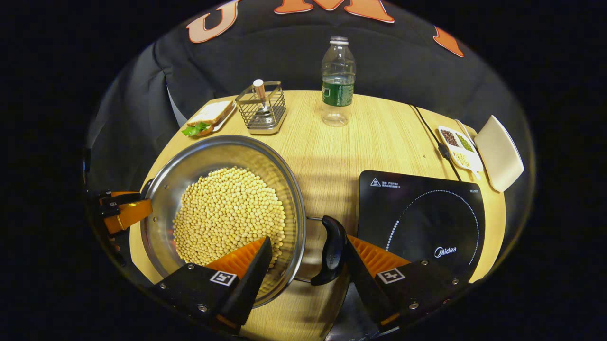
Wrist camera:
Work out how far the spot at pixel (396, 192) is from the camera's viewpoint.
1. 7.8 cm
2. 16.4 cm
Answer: 2.
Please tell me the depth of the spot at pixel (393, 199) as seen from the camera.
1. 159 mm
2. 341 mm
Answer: 1.
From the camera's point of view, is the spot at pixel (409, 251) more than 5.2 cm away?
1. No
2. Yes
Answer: 2.
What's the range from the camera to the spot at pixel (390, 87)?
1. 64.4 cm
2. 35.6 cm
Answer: 2.
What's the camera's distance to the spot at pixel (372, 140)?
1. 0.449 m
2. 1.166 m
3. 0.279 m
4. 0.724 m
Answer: 3.
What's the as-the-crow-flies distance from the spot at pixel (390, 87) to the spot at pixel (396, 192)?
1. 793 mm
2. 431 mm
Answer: 2.
